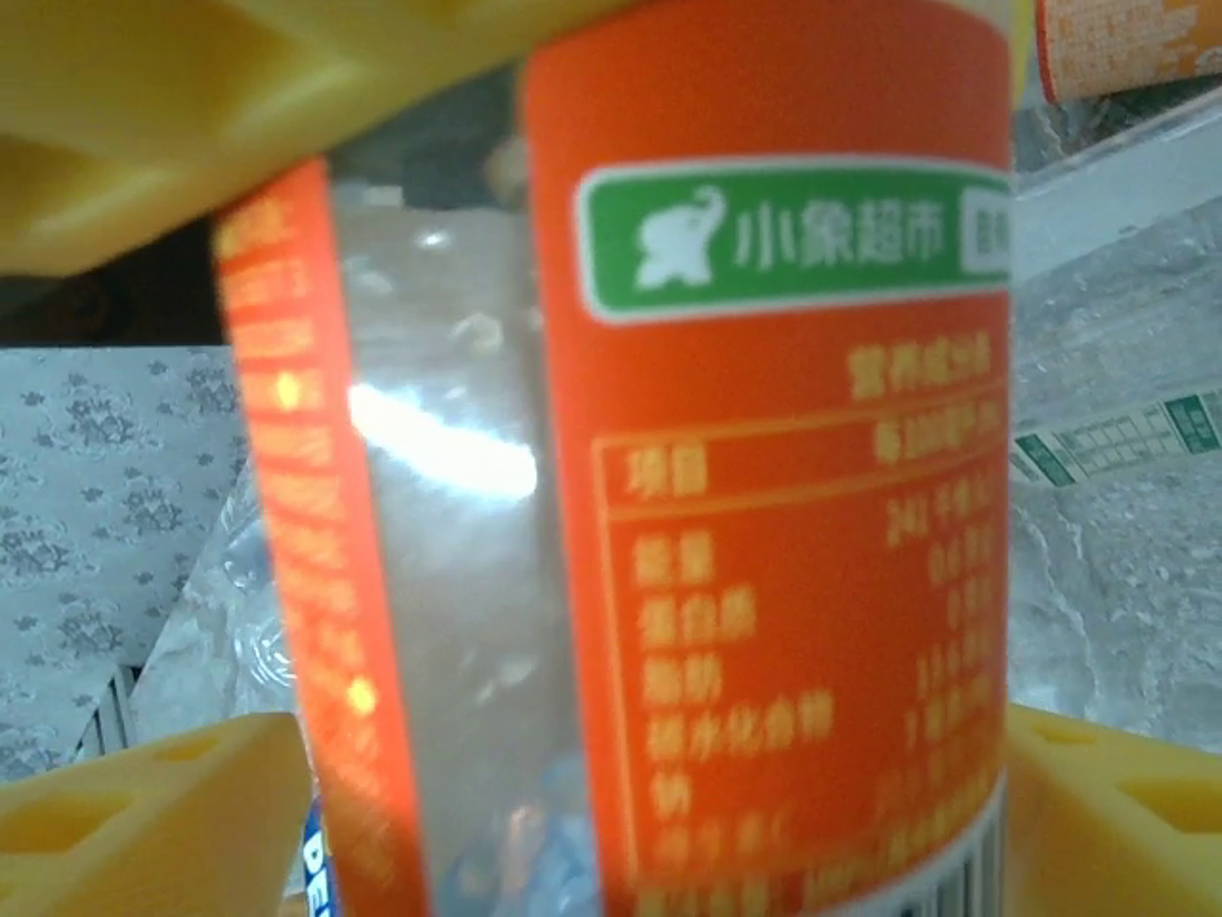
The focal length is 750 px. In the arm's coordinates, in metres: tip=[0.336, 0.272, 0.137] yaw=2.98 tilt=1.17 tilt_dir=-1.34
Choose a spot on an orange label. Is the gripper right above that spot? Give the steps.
Orange label: pixel (1110, 46)
Spot straight below the gripper: (974, 825)
Offset right in the image ≈ 0.090 m
Offset up in the image ≈ 0.155 m
Image right, in the arm's axes = (cos(yaw), sin(yaw)) = (cos(2.98), sin(2.98)) = (-0.987, 0.161)
Image up, in the arm's axes = (-sin(yaw), cos(yaw)) = (-0.161, -0.987)
Move = offset right × image right + offset up × image up = 0.090 × (-0.987, 0.161) + 0.155 × (-0.161, -0.987) = (-0.114, -0.138) m
Target = tip + move = (0.336, 0.272) + (-0.114, -0.138) = (0.222, 0.134) m
Distance to move = √((-0.114)² + (-0.138)²) = 0.179 m
Lined up (within 0.02 m)? 0.179 ≥ 0.02, so no
